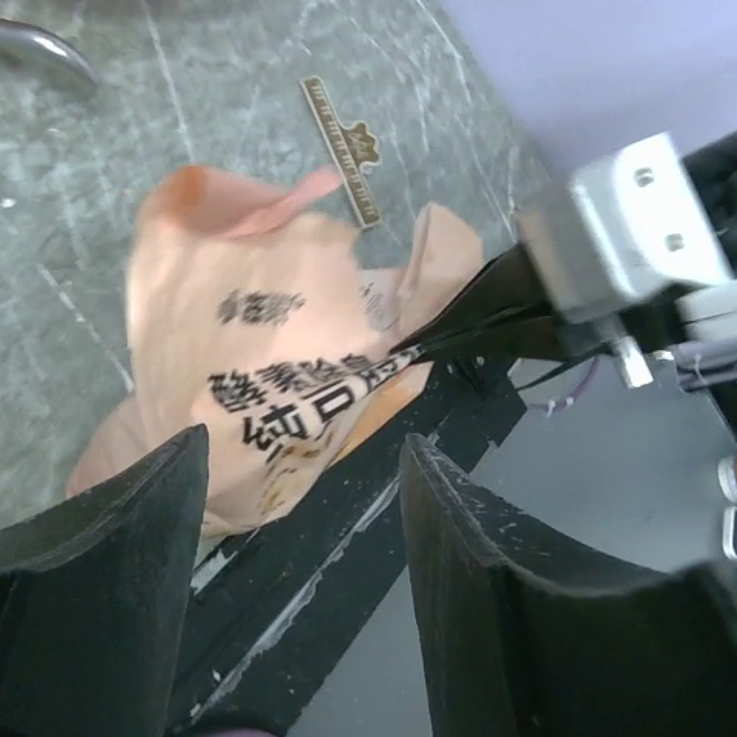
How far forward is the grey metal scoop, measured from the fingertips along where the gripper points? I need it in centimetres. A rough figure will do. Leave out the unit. 31
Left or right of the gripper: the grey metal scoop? left
